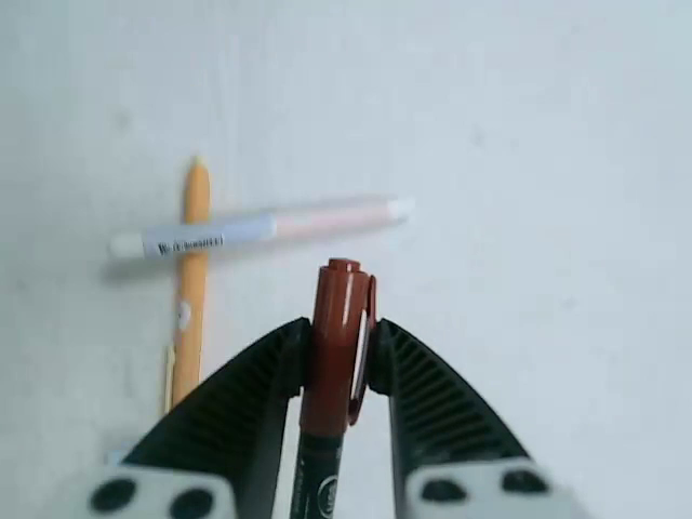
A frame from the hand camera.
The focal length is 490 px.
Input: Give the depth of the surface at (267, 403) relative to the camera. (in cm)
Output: It's 10.0 cm away.
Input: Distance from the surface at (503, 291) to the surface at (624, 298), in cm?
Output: 7.6 cm or so.
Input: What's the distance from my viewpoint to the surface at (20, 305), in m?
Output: Around 0.219 m.
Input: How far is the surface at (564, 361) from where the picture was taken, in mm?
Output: 278 mm or so.
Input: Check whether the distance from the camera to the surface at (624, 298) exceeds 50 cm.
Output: no
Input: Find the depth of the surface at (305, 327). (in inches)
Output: Roughly 5.1 in from the viewpoint.
